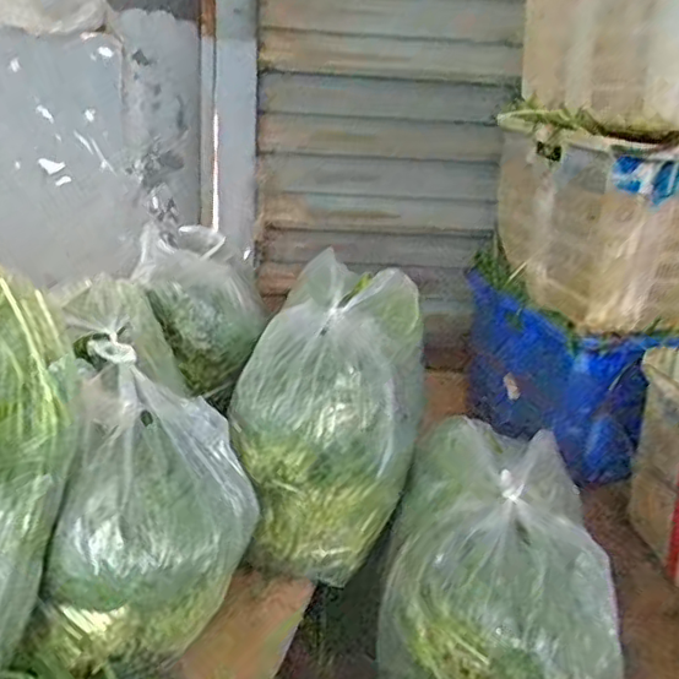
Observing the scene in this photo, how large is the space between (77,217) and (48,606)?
3.496 ft

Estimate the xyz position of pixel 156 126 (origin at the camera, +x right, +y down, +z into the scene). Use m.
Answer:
(-0.390, -0.452, 1.541)

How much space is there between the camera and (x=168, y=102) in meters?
1.522

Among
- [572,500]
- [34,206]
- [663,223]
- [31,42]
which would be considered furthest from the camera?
[34,206]

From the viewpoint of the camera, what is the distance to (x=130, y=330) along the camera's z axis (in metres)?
1.008

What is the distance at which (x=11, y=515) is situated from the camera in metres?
0.717

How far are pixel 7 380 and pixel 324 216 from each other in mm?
1171

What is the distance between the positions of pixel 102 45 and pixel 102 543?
1120mm

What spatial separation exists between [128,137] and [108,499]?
3.330ft

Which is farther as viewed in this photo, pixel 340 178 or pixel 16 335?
pixel 340 178

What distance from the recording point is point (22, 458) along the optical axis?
728 millimetres

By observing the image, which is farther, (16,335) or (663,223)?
(663,223)

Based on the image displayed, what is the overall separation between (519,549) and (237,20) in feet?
3.918

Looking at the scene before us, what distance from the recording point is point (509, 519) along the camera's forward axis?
859 millimetres

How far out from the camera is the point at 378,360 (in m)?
1.016

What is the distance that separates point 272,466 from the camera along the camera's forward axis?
90.5 cm

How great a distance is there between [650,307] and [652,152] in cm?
27.8

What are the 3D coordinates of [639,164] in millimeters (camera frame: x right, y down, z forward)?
(489, -285, 1182)

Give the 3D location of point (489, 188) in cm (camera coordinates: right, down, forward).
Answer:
(33.6, -33.8, 162.0)

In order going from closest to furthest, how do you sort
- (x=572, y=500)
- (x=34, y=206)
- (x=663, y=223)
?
(x=572, y=500)
(x=663, y=223)
(x=34, y=206)

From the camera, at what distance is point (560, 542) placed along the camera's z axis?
2.715 ft

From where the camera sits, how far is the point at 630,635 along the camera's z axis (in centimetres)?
109.7

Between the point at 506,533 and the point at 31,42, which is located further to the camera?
the point at 31,42
